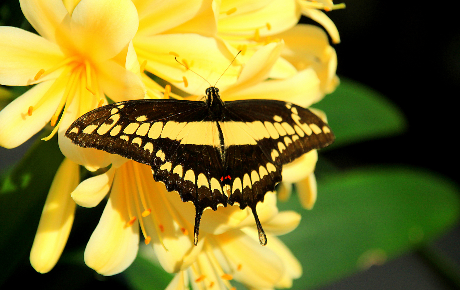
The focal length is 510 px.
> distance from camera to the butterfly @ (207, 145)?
Approximately 207 millimetres.
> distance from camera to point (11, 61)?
Approximately 172 millimetres.
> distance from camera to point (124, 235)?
Approximately 192 millimetres.
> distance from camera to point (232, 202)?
Approximately 189 millimetres.
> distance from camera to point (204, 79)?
Approximately 194 millimetres.
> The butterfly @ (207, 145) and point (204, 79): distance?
~28 millimetres
